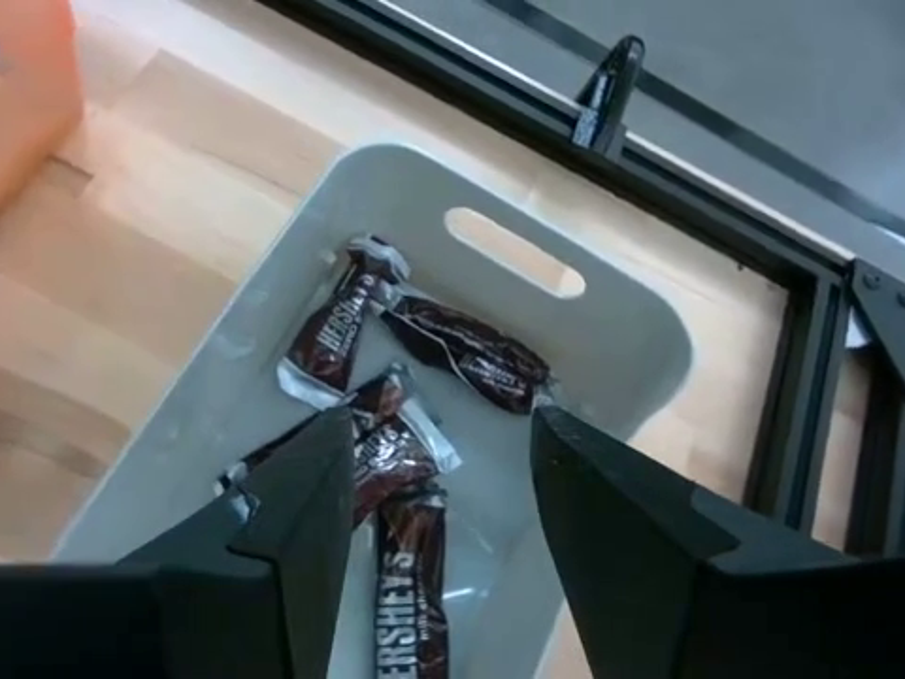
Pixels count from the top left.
You point straight at the black frame rail at pixel [574, 131] after moving 7.4 cm right and 4.4 cm up.
From the end effector fingertips to the tray at pixel [611, 338] it is 13.8 cm.
The sideways and vertical offset from the gripper's axis to the dark brown candy at pixel [410, 613] is 0.7 cm left and 11.7 cm down.
Along where the gripper points, the separation between its tips and the dark brown candy at pixel [410, 613] is 7.7 cm.
The approach depth from the fingertips to the black frame rail at pixel [574, 131] is about 21.9 cm.
